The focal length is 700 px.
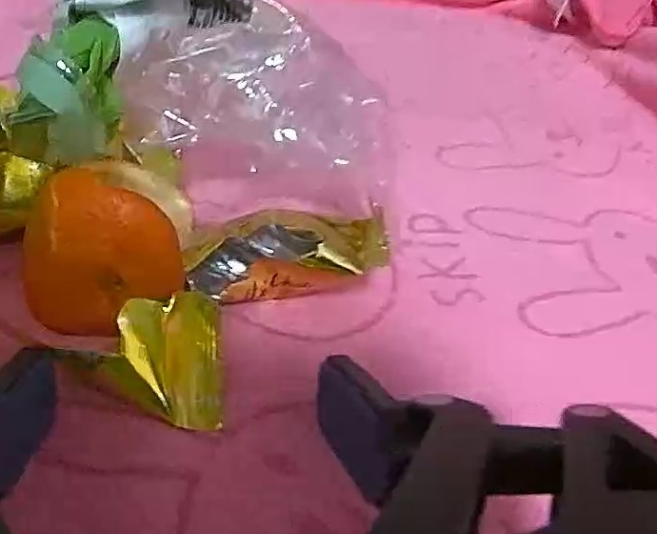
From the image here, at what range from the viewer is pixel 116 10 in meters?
0.185

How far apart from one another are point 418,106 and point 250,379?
8.49 inches

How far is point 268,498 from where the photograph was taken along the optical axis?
15.4 centimetres

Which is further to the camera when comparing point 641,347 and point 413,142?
point 413,142

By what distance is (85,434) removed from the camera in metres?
0.159

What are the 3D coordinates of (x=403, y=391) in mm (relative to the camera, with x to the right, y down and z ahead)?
(21, 33, 188)

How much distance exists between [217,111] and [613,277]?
15.4 cm

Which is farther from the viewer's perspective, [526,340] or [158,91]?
[526,340]

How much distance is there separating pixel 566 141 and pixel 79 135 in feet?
0.827

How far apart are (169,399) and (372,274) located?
8.8 centimetres

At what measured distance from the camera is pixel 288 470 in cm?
16.1

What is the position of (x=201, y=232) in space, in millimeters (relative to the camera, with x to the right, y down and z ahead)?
(-35, -9, 191)

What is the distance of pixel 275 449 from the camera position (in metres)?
0.166

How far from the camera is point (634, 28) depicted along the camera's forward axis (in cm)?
43.4

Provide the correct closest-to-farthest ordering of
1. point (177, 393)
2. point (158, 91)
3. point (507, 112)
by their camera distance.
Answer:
point (177, 393), point (158, 91), point (507, 112)

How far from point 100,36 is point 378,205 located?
3.67 inches

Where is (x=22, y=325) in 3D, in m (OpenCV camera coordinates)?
(-0.085, 0.018, 0.186)

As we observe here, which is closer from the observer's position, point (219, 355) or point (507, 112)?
point (219, 355)

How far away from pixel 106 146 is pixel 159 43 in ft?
0.116

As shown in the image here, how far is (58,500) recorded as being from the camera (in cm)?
14.3

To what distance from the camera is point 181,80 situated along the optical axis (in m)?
0.191

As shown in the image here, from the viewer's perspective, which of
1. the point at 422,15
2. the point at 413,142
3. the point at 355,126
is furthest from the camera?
the point at 422,15

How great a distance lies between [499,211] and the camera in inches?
10.89
